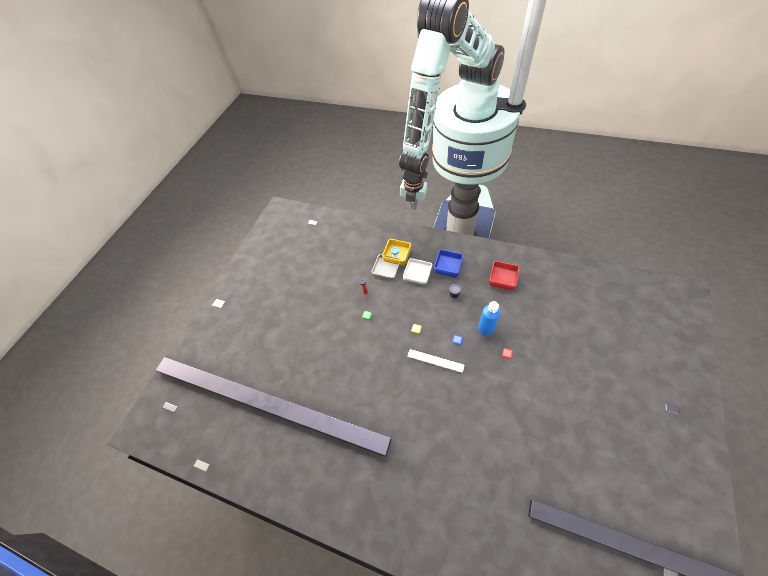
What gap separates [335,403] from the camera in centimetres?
110.8

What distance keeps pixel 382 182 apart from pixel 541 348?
6.452 ft

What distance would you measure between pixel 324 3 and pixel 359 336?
2.721 m

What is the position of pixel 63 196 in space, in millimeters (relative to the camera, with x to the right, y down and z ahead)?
(-2124, -606, 2362)

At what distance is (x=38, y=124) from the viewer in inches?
84.68

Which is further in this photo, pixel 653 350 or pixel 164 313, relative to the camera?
pixel 164 313

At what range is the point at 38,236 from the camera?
2.283 m

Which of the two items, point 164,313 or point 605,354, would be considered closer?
point 605,354

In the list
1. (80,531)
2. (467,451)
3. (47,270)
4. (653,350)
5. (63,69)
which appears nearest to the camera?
(467,451)

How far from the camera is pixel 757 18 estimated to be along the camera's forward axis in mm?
1982

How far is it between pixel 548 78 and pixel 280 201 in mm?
2228

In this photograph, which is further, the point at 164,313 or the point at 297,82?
the point at 297,82

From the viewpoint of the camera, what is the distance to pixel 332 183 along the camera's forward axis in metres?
2.794

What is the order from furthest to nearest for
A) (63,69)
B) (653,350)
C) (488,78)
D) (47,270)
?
1. (47,270)
2. (63,69)
3. (488,78)
4. (653,350)

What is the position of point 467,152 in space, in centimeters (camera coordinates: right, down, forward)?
(33.2, -53.9, 141.7)

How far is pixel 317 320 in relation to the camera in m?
1.266

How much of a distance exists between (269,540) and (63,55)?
3.004 meters

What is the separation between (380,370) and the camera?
114.9 centimetres

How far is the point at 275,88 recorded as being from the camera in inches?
134.98

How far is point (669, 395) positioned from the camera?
1.029 metres

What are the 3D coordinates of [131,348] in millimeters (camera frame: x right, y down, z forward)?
(-1556, 373, 2197)

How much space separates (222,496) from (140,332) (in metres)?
1.680

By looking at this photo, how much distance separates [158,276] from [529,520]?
257.9 cm
